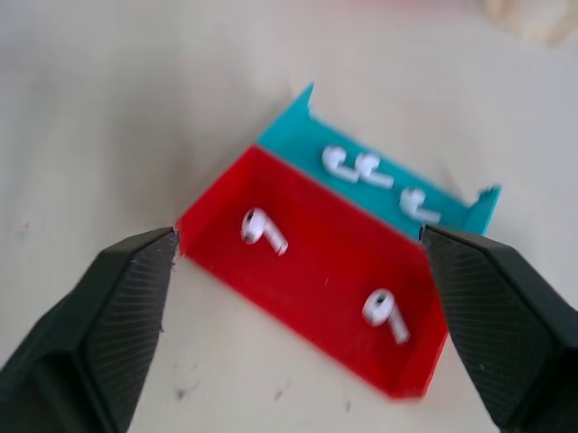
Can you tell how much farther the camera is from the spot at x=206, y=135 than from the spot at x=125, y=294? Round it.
about 21 cm
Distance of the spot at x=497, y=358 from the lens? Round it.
about 7 cm
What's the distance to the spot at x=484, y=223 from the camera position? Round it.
about 24 cm
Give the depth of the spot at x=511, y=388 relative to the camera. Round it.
about 7 cm
